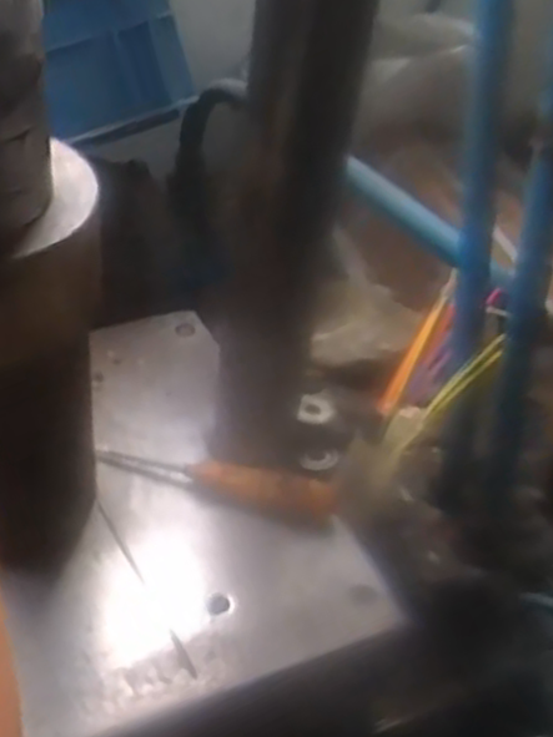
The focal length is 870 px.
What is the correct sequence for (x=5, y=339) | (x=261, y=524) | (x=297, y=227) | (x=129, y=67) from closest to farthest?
(x=5, y=339) → (x=297, y=227) → (x=261, y=524) → (x=129, y=67)

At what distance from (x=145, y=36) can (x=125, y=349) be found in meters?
0.260

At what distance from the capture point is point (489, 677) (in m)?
0.758

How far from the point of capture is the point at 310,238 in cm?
56.7

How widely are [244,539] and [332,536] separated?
0.067 meters

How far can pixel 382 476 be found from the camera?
70.4cm

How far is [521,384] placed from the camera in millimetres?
709

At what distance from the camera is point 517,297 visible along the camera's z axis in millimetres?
660

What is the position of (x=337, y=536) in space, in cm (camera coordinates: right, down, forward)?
(4.6, 12.7, 64.8)

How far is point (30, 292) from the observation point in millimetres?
460

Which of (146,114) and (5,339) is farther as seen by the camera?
(146,114)

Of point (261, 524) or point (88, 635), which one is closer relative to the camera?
point (88, 635)

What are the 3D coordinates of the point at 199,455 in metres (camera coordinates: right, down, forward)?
(-0.063, 0.071, 0.699)

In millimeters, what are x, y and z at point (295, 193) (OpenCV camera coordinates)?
(10, -103, 544)

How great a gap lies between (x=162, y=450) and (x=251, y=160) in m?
0.261

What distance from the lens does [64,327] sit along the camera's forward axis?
1.623ft

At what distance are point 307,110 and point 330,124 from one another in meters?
0.019

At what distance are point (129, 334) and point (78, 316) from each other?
29.5 centimetres

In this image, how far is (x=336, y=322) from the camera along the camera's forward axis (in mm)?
937

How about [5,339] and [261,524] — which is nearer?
[5,339]

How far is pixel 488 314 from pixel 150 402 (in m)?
0.286

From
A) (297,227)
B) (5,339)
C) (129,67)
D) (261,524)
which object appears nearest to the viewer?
(5,339)

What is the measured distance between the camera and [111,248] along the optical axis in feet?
3.092
